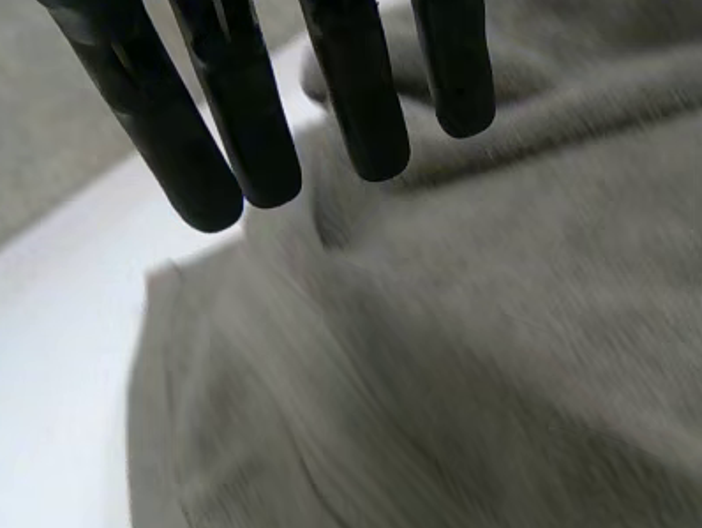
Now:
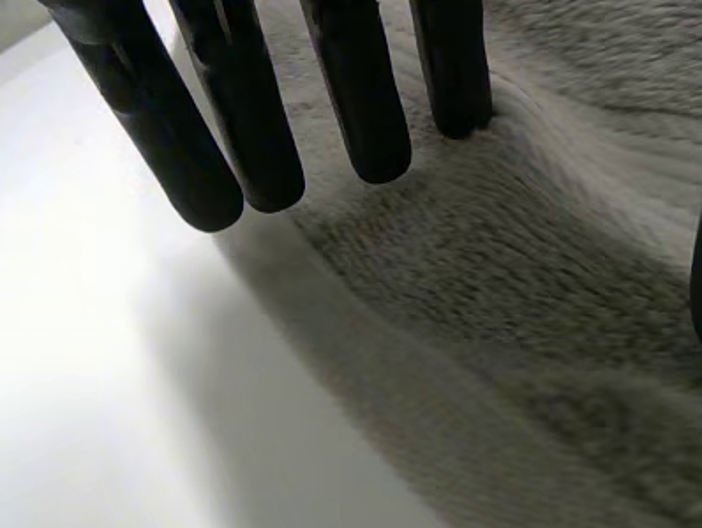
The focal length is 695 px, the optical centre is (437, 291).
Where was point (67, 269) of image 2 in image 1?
out of view
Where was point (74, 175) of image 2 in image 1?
[47, 486]
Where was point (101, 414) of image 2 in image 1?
out of view
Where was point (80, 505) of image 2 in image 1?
out of view
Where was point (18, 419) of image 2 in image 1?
out of view
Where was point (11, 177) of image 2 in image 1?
out of view
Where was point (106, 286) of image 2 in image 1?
out of view
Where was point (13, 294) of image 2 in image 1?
out of view
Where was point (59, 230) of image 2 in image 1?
out of view
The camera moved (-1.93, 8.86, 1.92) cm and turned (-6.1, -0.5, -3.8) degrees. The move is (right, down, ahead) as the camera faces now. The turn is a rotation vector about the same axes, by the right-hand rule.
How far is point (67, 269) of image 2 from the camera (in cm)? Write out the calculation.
In image 1: out of view, so can't triangulate
Depth by eye ≈ 22.7 cm
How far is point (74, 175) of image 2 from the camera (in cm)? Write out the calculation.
In image 1: (47, 486)
Lens distortion: small
Corrected for the turn = (47, 486) rotated by (6.1, 0.5, 3.8) degrees = (54, 382)
Shift in y = 382 − 175 = 207 px
Pixels from centre = 382 − 291 = 91 px
Depth = (focal length × move down − pixels from centre × move ahead) ÷ shift = (695 × 8.86 − 91 × 1.92) ÷ 207 = (6157.7 − 174.72) ÷ 207 = 5982.98 ÷ 207 = 28.9 cm
